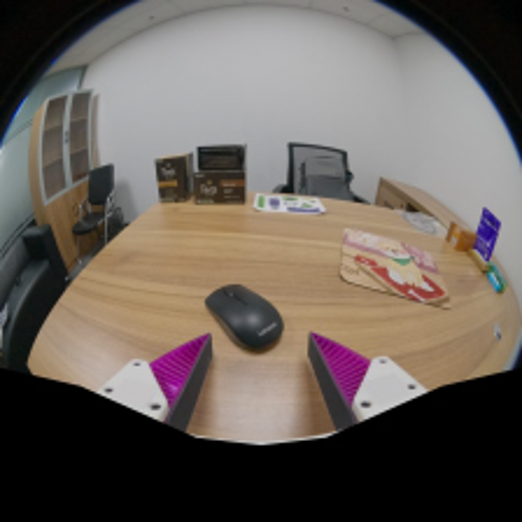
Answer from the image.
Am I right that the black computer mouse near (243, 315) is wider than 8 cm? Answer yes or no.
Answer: No.
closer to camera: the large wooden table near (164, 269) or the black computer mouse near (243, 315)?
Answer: black computer mouse
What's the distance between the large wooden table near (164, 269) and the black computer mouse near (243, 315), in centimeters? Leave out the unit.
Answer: 18.4
